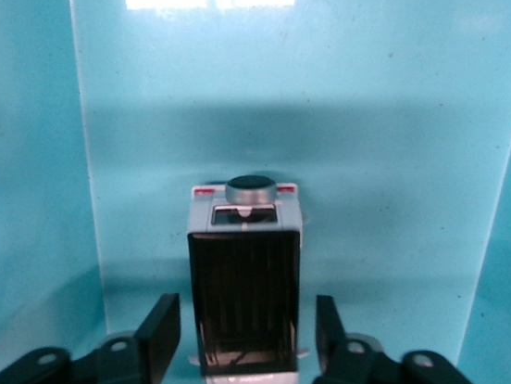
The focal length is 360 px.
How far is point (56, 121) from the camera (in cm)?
14.9
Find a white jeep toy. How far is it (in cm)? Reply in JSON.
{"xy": [243, 275], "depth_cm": 14.6}
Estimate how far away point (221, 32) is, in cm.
16.2
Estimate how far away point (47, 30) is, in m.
0.141
